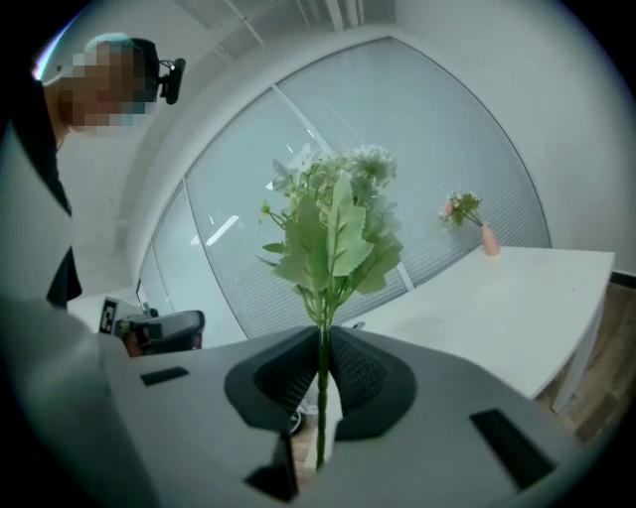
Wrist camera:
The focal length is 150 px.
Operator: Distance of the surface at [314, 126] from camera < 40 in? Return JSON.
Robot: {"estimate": true}
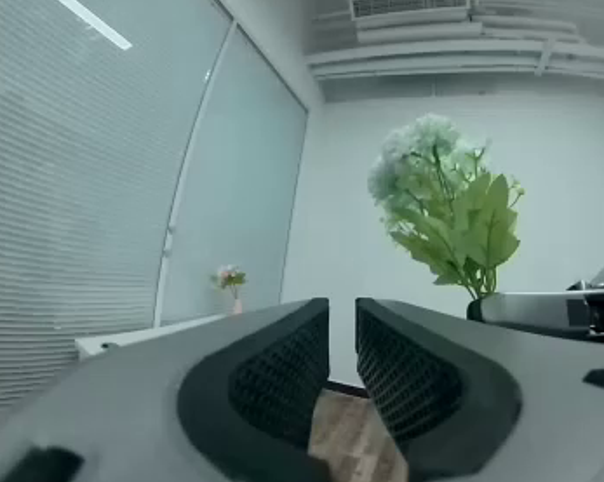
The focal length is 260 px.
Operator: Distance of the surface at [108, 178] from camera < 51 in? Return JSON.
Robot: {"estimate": true}
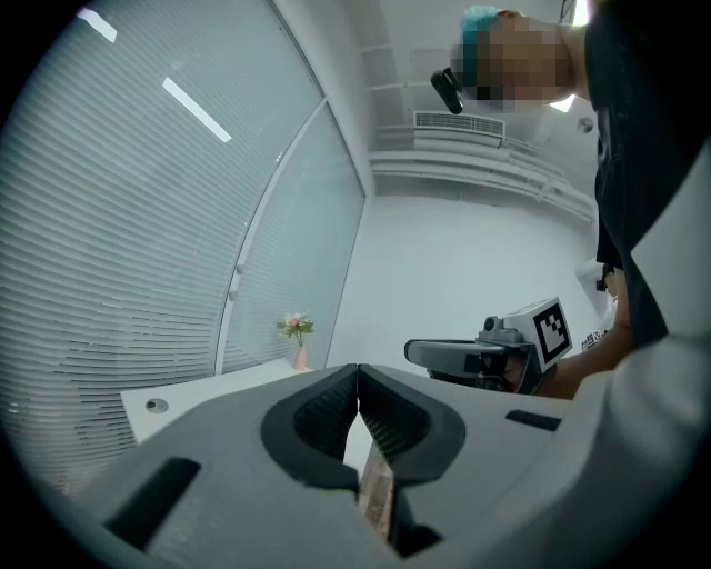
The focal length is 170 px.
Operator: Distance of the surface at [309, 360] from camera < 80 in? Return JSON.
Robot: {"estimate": true}
